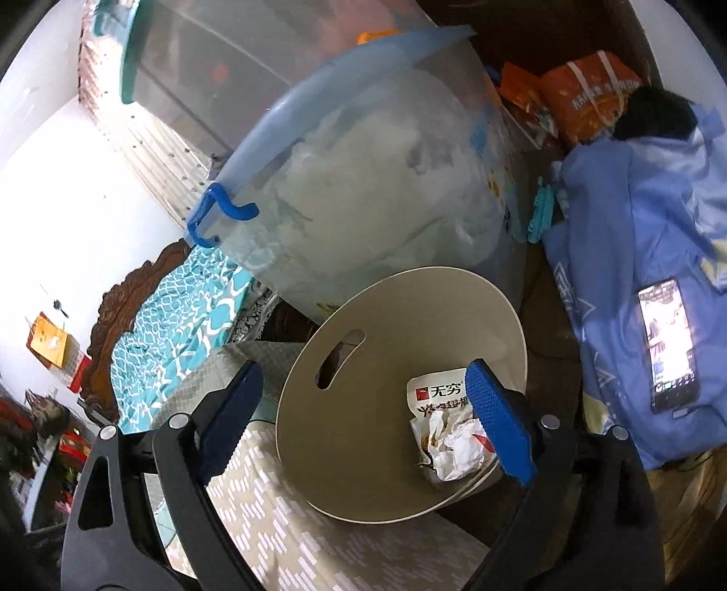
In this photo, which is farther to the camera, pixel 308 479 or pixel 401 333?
pixel 401 333

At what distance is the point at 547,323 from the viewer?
331 mm

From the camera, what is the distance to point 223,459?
0.07 m

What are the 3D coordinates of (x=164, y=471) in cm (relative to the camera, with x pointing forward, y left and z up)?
(4.6, 5.0, -4.5)

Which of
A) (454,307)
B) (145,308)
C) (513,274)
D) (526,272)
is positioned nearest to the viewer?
(454,307)

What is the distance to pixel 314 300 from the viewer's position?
41.7 centimetres

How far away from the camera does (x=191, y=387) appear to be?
0.41 meters

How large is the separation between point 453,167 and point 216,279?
828 millimetres

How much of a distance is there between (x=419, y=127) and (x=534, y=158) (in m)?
0.59

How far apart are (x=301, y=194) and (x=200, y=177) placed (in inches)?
60.50

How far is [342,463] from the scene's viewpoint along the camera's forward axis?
229mm

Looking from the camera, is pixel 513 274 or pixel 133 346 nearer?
pixel 513 274

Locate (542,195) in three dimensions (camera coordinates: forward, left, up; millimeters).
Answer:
(463, -365, 198)

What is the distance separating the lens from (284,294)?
47.4 cm

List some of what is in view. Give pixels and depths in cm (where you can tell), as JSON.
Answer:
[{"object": "paper", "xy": [458, 448], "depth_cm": 22.5}, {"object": "bin", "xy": [354, 445], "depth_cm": 25.9}, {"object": "wrapper", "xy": [436, 391], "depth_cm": 30.2}, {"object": "lit phone", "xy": [667, 345]}]

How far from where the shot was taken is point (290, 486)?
15.5 cm

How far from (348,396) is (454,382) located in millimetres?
122

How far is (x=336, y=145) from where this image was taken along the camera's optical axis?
179 millimetres
